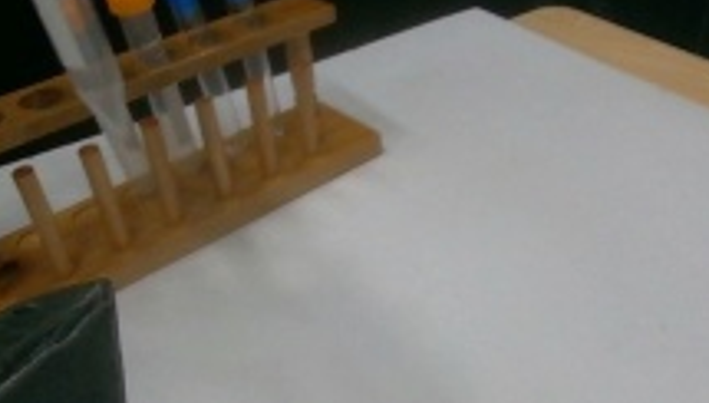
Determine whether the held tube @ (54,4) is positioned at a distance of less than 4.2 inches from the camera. no
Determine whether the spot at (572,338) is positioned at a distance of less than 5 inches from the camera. no
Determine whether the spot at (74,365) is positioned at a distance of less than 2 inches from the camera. no
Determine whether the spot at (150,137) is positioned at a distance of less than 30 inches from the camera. yes
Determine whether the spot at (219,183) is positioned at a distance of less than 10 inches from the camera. no
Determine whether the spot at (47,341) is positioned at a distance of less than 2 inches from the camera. no
